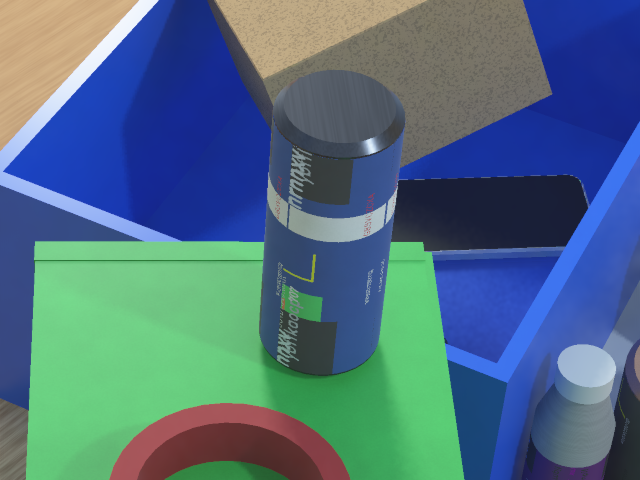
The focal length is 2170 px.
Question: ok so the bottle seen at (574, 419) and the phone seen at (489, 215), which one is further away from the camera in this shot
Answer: The phone

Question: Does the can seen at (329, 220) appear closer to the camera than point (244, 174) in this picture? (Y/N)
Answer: Y

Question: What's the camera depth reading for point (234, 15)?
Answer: Roughly 1.22 m

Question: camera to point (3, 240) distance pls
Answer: Roughly 1.16 m

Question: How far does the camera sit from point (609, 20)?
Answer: Roughly 1.39 m

